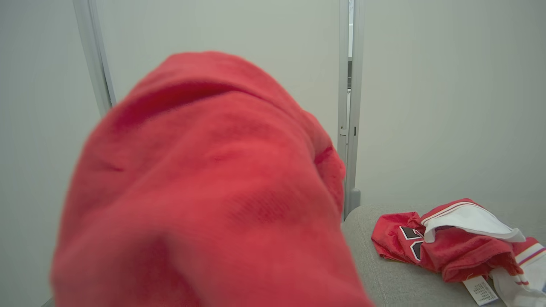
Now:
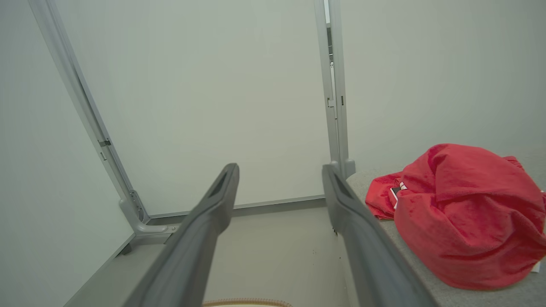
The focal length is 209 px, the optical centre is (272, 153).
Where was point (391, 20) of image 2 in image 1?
[411, 61]
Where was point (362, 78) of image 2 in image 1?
[377, 112]
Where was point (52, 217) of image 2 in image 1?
[54, 206]
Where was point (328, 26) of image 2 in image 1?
[350, 60]
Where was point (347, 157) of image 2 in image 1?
[354, 186]
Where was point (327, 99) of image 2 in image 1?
[340, 127]
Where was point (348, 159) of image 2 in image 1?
[354, 189]
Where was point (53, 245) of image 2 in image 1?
[51, 235]
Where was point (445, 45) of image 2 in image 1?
[461, 91]
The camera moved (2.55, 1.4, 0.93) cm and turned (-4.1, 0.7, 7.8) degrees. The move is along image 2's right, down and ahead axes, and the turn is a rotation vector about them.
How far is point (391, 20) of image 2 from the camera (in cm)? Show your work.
In image 1: (411, 61)
Lens distortion: small
With the camera's turn undone = (411, 61) rotated by (4.1, -0.7, -7.8) degrees = (397, 25)
Parallax in x = 397 − 391 = 6 px, too small to triangulate
Depth by eye ≈ 68.3 cm
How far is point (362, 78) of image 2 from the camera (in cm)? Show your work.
In image 1: (377, 112)
Lens distortion: small
With the camera's turn undone = (377, 112) rotated by (4.1, -0.7, -7.8) degrees = (368, 83)
Parallax in x = 368 − 362 = 6 px, too small to triangulate
Depth by eye ≈ 75.6 cm
